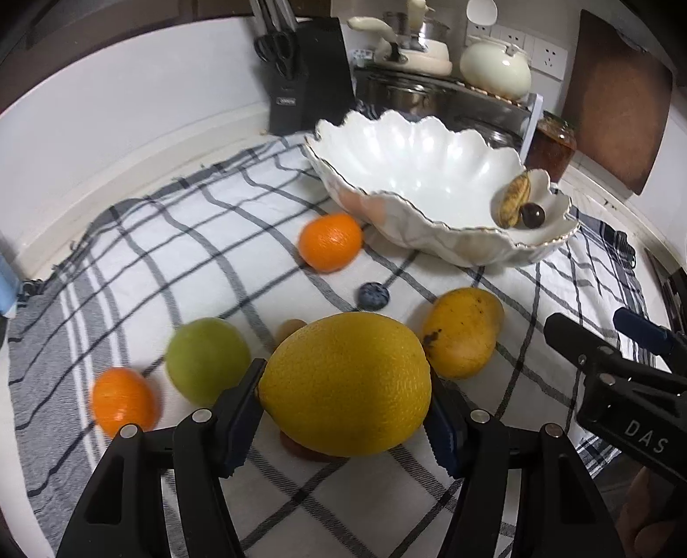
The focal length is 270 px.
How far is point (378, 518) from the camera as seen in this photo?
9.6 cm

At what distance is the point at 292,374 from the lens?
0.080m

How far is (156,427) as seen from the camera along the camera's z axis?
4.59 inches

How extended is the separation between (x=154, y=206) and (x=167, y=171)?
0.121 m

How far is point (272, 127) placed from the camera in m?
0.430

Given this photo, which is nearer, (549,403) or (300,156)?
(549,403)

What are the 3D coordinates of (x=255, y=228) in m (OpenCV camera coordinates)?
(-0.083, -0.049, 0.245)

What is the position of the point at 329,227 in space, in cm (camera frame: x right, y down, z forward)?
(-1.0, -3.6, 18.7)

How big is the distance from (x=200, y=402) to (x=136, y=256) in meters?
0.193

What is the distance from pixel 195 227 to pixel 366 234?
173 millimetres

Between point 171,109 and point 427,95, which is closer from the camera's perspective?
point 171,109

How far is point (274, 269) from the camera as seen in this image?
0.686 ft

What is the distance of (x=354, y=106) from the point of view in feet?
1.531

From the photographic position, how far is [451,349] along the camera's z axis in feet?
0.430

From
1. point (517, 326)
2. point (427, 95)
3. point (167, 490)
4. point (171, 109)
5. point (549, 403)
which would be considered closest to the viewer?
point (167, 490)

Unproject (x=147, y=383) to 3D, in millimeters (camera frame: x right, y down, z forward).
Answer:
(-115, 60, 120)

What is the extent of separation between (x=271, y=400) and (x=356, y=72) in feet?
2.071

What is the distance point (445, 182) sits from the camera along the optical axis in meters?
0.324

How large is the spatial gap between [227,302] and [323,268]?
2.95 inches

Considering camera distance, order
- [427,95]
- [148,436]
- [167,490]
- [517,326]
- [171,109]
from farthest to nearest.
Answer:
[427,95]
[171,109]
[517,326]
[167,490]
[148,436]

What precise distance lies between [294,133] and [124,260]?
0.336 m

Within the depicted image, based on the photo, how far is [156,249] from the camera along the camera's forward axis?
0.222 meters

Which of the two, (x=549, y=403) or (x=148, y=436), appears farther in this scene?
(x=549, y=403)
